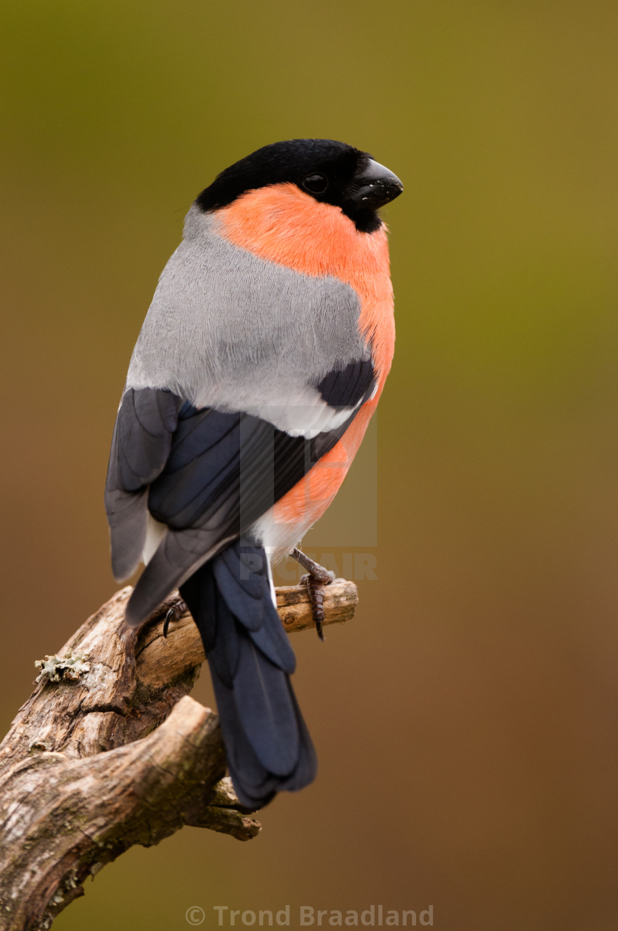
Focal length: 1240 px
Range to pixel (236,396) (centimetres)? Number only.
26.7
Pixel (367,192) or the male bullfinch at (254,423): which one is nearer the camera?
male bullfinch at (254,423)
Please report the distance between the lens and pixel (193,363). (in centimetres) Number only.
27.4
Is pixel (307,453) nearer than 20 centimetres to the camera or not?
No.
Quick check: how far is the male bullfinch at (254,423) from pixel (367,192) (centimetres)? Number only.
7.9
